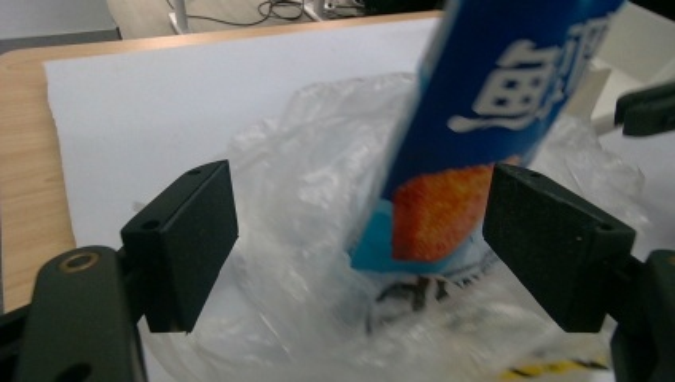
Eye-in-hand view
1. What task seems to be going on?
Moving a snack package into or out of a plastic bag
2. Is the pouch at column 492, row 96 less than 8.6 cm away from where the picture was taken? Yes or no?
No.
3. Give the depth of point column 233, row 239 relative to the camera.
10.6 cm.
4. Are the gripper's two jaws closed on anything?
They don't appear to be; they look open
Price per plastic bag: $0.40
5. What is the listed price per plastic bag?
$0.40
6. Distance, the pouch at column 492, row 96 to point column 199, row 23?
193.2 cm.
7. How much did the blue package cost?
Can't tell from the photo
